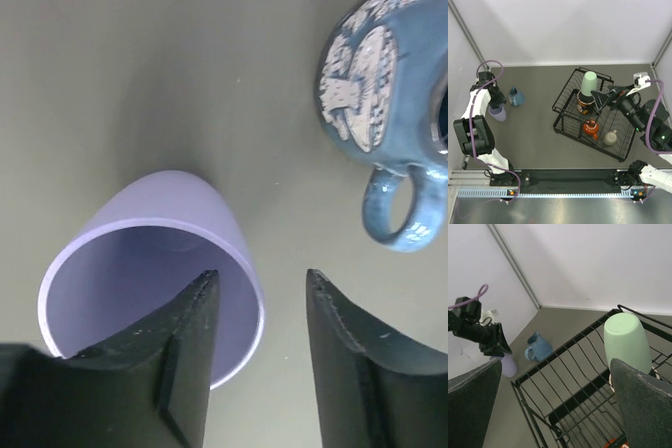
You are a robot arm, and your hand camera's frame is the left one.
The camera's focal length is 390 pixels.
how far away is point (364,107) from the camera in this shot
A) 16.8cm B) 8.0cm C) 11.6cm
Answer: A) 16.8cm
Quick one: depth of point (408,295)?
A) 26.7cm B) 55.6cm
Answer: A) 26.7cm
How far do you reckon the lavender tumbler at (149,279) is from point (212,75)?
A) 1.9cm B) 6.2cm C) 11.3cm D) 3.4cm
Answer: C) 11.3cm
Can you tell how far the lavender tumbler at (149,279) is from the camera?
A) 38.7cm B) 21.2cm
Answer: B) 21.2cm
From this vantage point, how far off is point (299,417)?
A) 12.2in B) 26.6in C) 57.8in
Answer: A) 12.2in
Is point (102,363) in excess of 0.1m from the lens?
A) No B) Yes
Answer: A) No
